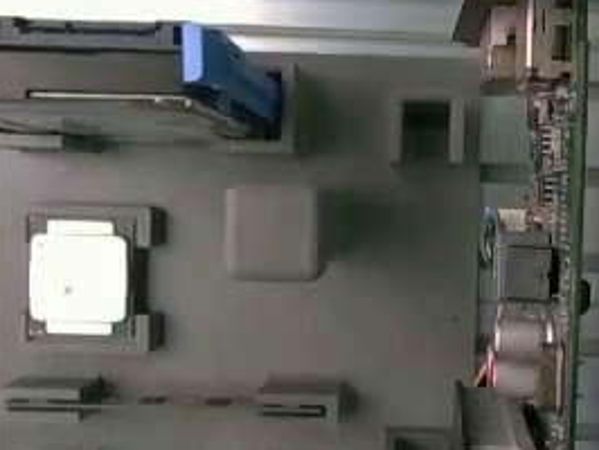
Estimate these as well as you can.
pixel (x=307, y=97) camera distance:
395 mm
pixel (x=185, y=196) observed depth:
416 mm
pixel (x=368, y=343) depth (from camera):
409 mm
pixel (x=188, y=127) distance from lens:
336 mm
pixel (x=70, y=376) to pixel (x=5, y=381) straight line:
30 mm
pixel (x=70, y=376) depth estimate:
423 mm
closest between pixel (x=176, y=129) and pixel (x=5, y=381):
pixel (x=176, y=129)
